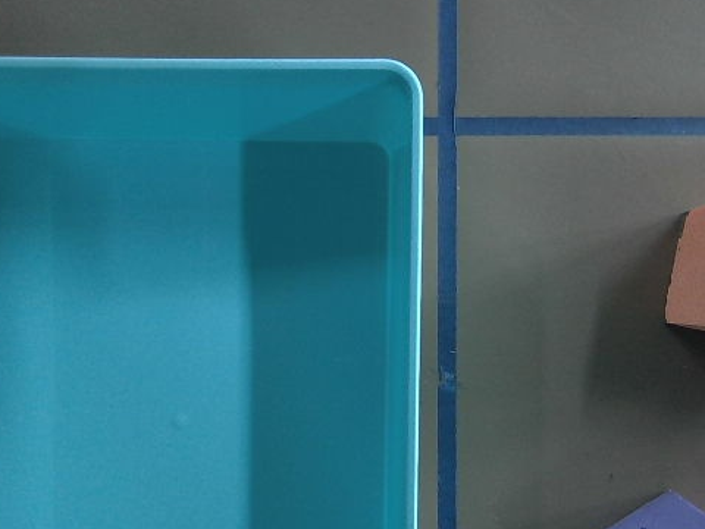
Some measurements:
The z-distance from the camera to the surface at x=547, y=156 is 364mm.
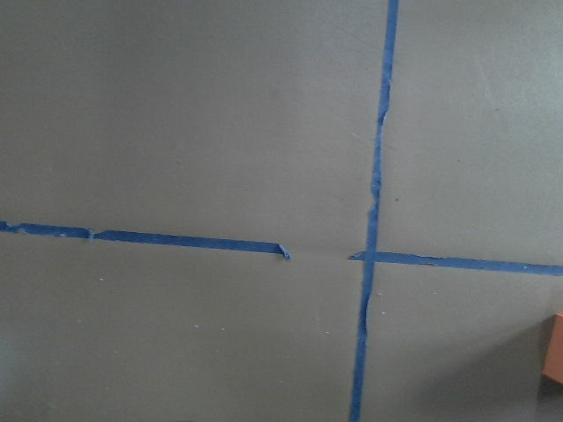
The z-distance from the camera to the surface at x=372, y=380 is 391mm.
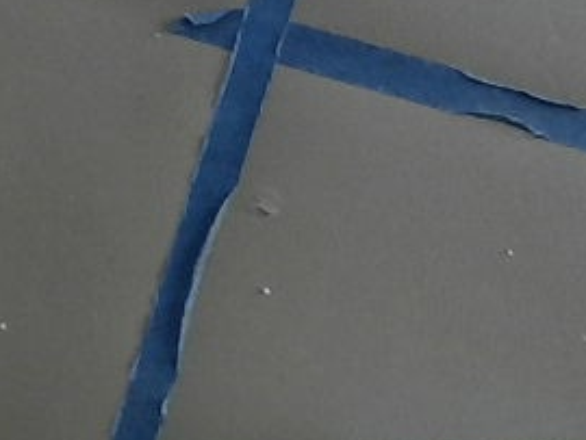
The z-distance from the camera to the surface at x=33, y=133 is 223mm.
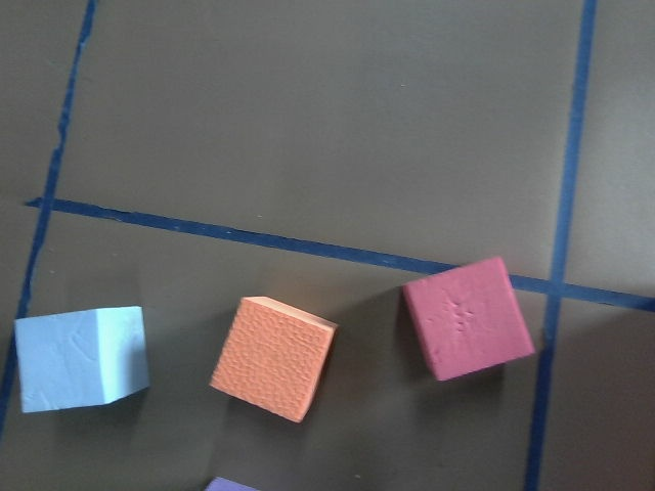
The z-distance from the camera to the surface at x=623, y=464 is 324mm.
